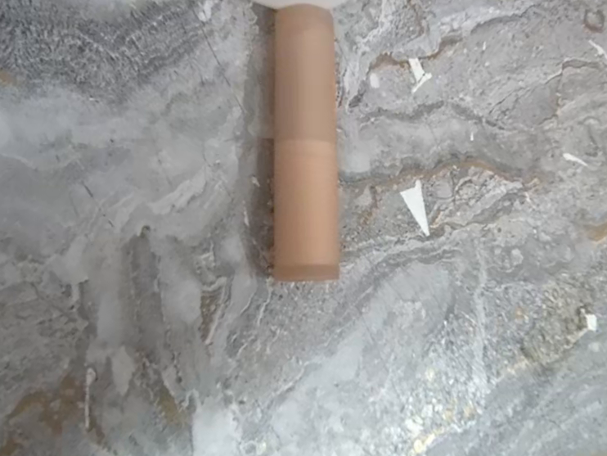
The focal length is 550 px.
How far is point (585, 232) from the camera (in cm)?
23.5
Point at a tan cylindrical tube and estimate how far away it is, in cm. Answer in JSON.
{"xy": [304, 28], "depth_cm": 17.2}
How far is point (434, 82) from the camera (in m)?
0.213
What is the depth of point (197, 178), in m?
0.171
